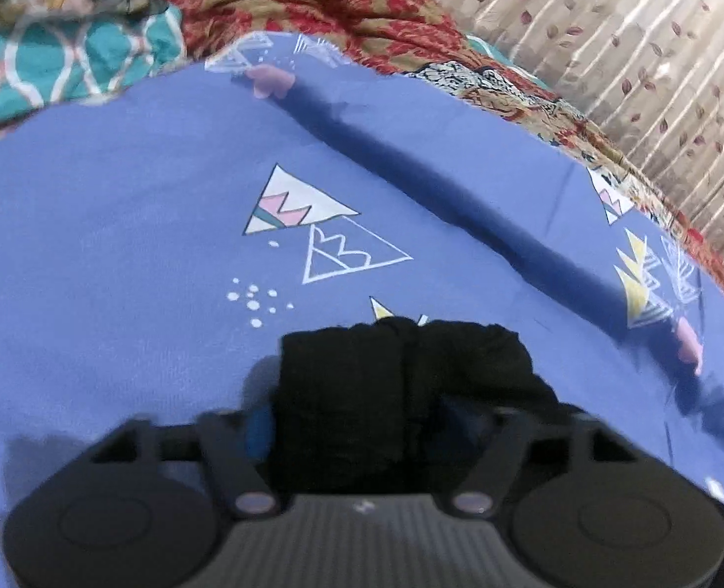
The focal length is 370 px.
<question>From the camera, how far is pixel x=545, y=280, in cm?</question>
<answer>I'd estimate 33.9 cm.</answer>
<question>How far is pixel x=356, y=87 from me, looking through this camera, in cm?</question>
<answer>Approximately 39.6 cm.</answer>
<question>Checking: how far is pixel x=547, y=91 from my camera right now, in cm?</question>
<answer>77.0 cm.</answer>
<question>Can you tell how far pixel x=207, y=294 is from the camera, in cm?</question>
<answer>Around 18.7 cm.</answer>
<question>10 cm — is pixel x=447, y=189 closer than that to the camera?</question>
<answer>no</answer>
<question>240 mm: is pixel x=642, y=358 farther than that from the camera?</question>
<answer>yes</answer>
